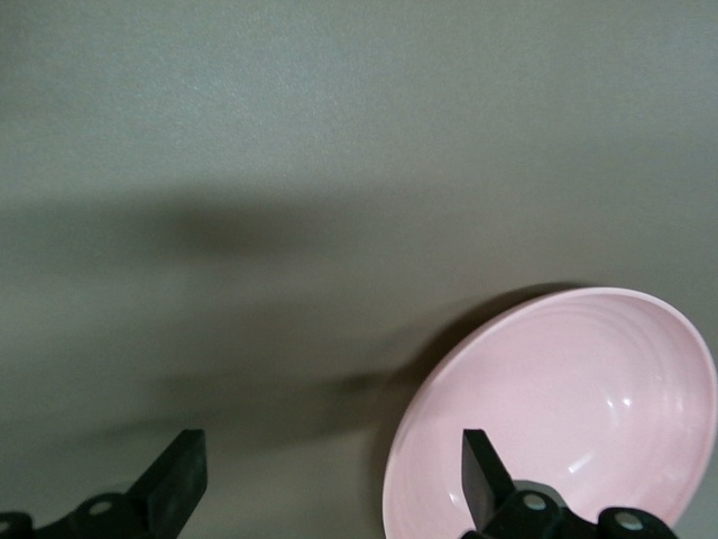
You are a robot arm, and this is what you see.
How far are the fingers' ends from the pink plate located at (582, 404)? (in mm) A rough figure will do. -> 159
